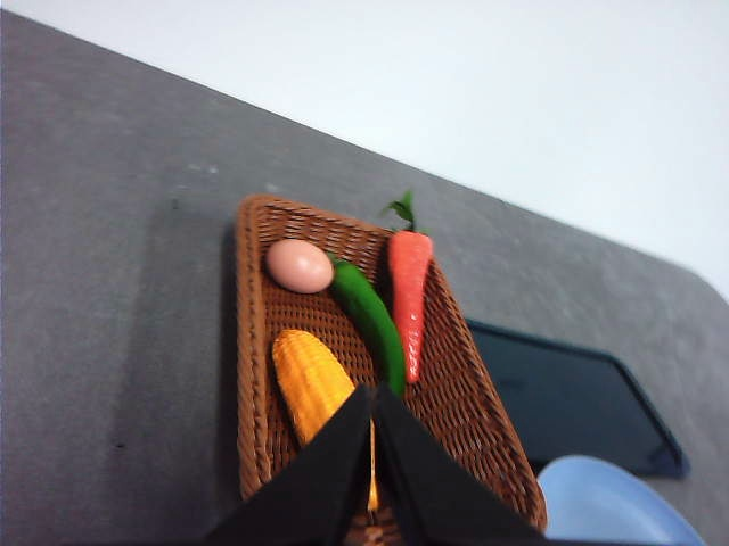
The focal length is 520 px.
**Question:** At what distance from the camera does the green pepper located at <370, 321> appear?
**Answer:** Around 432 mm.

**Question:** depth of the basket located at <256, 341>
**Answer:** Around 319 mm.

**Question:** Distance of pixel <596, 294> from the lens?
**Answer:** Around 790 mm.

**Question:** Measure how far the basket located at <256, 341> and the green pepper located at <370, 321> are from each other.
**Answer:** Around 133 mm.

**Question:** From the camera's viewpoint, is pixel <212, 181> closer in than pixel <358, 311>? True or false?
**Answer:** False.

